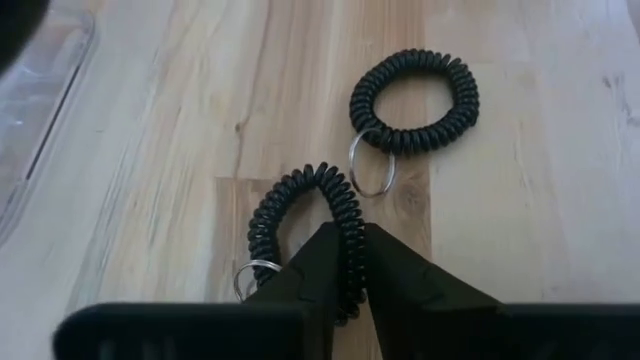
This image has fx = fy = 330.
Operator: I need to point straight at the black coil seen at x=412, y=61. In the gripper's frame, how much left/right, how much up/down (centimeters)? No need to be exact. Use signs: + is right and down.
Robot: [+3, -6]
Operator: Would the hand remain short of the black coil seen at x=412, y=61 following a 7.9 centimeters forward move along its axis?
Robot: no
